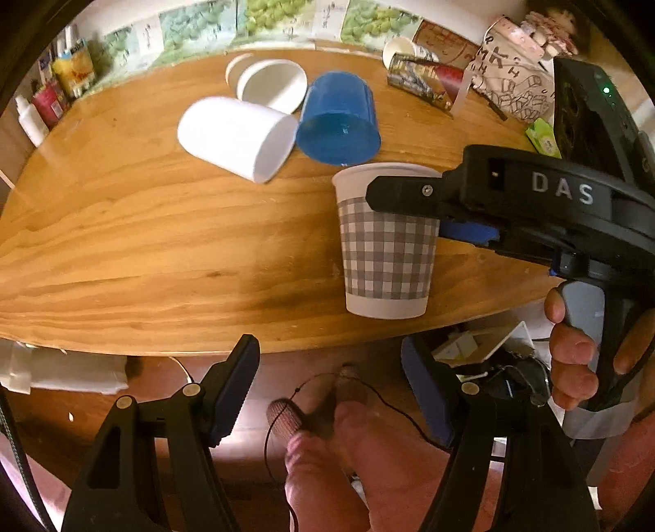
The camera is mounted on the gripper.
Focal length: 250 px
Q1. depth check: the surface at (458, 248) vs the blue cup, which is farther
A1. the surface at (458, 248)

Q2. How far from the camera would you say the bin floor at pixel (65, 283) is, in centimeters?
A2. I can't find the bin floor in this picture.

Q3. Where in the image can you see a white cup?
A3. (237, 137)

Q4. What's the camera's distance to the surface at (382, 350), in centimeters?
A4. ~89.3 cm

Q5. Distance from camera to the surface at (481, 282) minus distance to the surface at (163, 234): what is it, in centimeters?
A5. ~3.9 cm

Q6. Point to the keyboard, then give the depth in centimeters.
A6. This image doesn't seem to have a keyboard in it.

